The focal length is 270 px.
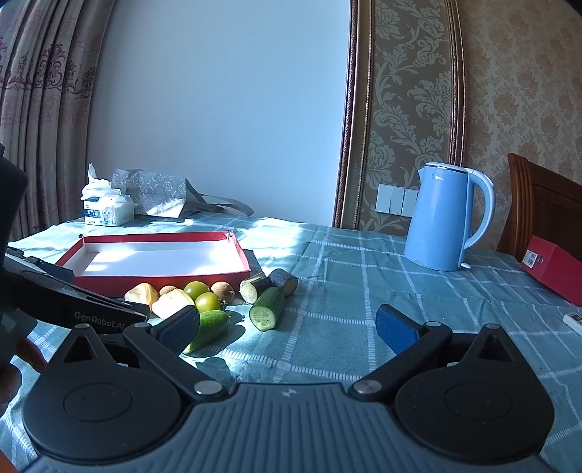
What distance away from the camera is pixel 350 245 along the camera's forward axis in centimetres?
64.6

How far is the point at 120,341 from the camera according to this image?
7.6cm

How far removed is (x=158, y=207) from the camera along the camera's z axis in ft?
2.350

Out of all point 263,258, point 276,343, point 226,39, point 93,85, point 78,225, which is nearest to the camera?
point 276,343

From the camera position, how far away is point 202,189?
1017mm

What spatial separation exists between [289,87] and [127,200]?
2.138ft

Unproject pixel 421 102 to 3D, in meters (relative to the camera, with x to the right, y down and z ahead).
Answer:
(0.429, -0.455, 0.721)

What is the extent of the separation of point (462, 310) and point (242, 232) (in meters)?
0.523

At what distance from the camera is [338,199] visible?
2.770ft

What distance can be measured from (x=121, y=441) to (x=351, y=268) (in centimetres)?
50.3

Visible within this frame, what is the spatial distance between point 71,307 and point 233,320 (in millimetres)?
219

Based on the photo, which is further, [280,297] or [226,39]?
[226,39]

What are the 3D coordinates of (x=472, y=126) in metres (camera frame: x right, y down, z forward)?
(0.653, -0.413, 0.740)

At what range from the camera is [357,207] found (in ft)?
2.767

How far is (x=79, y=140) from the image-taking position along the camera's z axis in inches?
39.47

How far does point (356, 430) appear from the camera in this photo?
1.68 inches

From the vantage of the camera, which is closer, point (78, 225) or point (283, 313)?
point (283, 313)
